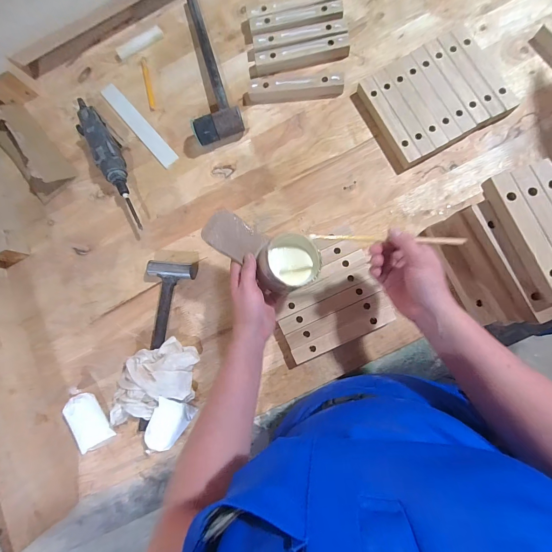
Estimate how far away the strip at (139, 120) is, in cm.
61.6
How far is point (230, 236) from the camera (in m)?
0.430
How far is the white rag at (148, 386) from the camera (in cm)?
51.5
